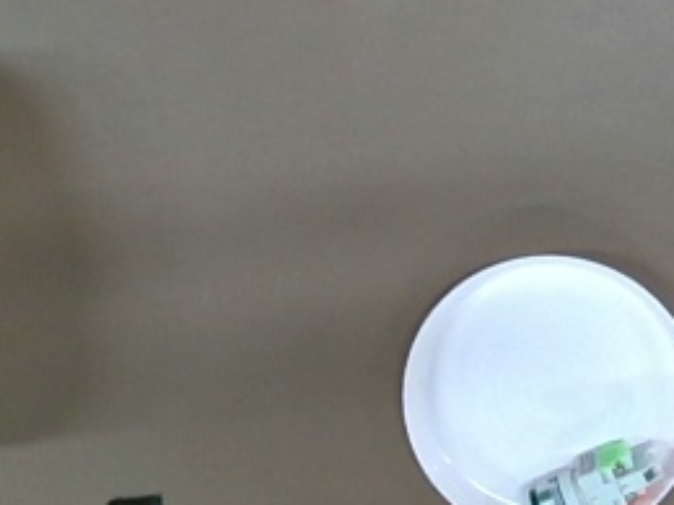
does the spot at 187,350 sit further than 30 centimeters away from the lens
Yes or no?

yes

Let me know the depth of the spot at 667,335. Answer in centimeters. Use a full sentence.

The camera is separated from the spot at 667,335 by 60 centimeters.

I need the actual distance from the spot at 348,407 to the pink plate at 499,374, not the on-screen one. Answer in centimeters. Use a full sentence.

The direct distance between the spot at 348,407 and the pink plate at 499,374 works out to 10 centimeters.

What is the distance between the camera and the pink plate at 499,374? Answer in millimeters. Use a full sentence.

Measured from the camera, the pink plate at 499,374 is 636 millimeters away.

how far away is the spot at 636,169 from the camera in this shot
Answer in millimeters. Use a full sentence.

From the viewpoint of this photo, the spot at 636,169 is 595 millimeters away.

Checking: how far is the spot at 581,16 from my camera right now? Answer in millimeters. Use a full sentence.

The range from the camera to the spot at 581,16 is 586 millimeters.

